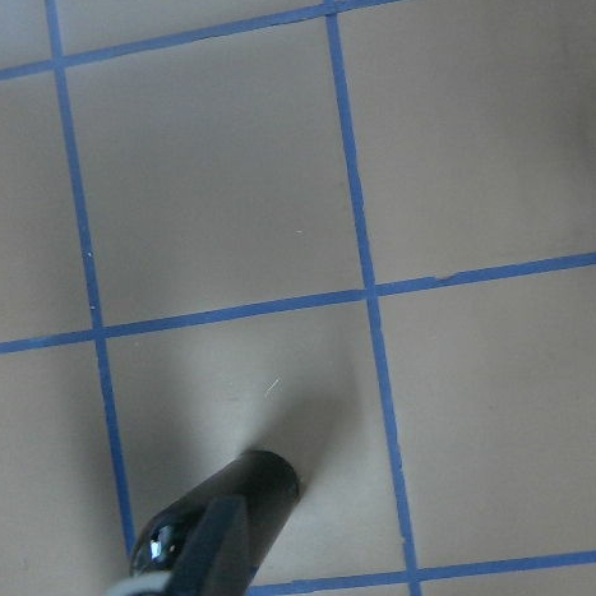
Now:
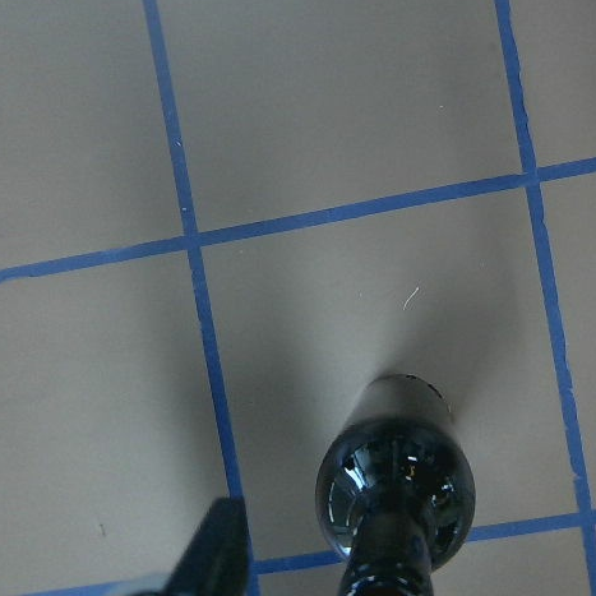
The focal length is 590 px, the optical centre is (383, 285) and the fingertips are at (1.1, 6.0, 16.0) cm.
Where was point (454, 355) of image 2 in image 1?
[305, 435]
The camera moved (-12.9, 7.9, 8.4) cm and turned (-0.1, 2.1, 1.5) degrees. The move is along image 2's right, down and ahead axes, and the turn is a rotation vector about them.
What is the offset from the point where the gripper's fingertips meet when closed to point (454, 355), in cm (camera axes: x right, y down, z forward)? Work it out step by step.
In image 1: (305, 435)
Lens distortion: small
Corrected for the turn = (305, 435) rotated by (0.1, -2.1, -1.5) degrees = (287, 437)
Disparity in x = 287 - 454 = -167 px
Pixels from centre = 287 - 383 = -96 px
Depth = (focal length * move right - pixels from centre * move ahead) / disparity = (590 * (-12.9) - (-96) * 8.4) / (-167) = (-7611 - (-806.4)) / (-167) = -6804.6 / (-167) = 40.7 cm
Right of the camera = (x - centre x) * depth / focal length = (454 - 383) * 40.7 / 590 = 4.9 cm
Down from the camera = (y - centre y) * depth / focal length = (355 - 285) * 40.7 / 590 = 4.8 cm
From the fingertips = (right, down, depth) - fingertips = (4.9, 4.8, 40.7) - (1.1, 6.0, 16.0) = (3.8, -1.2, 24.7) cm
Is that point where the fingertips would close? no
